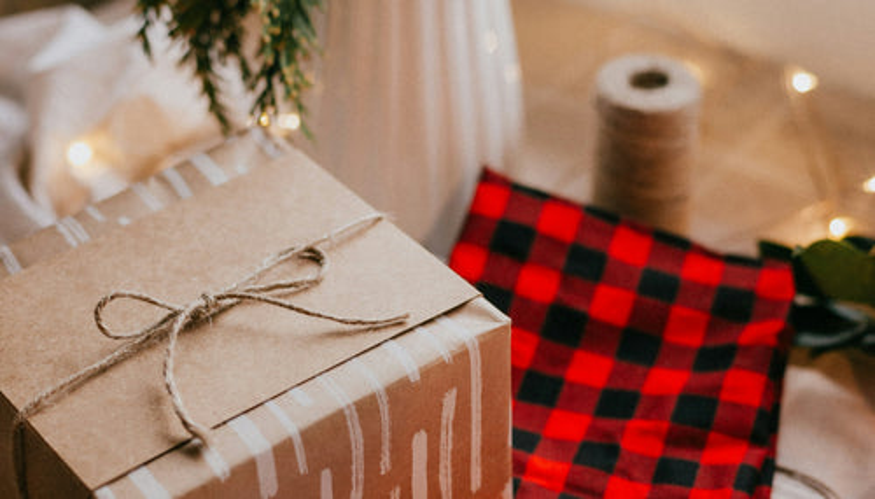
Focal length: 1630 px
- Where along the depth axis is pixel (39, 177), counting from the camera?
[A] 92.9 centimetres
[B] 305.5 centimetres
[C] 138.2 centimetres
[D] 205.4 centimetres
- A
- what is distance between pixel (679, 83) and the wound twine on spool at (646, 139)
[A] 7.3 centimetres
[B] 13.9 centimetres
[C] 26.6 centimetres
[D] 3.8 centimetres
- D
- How far from pixel (39, 177) is pixel (168, 100)?
[A] 9.2 centimetres
[B] 4.5 centimetres
- A
- How far into the scene is the wound twine on spool, counting from the camera?
[A] 58.7 centimetres
[B] 140.7 centimetres
[C] 90.8 centimetres
[D] 37.9 centimetres
- C
- Along the viewing direction, how far away is pixel (168, 100)?
[A] 48.4 centimetres
[B] 97.0 centimetres
- B
- Pixel (679, 83) — depth?
[A] 226.8 centimetres
[B] 91.5 centimetres
[C] 357.1 centimetres
[D] 144.1 centimetres
- B
- How far back from the lens is pixel (557, 272)?
[A] 170.7 centimetres
[B] 89.7 centimetres
- B
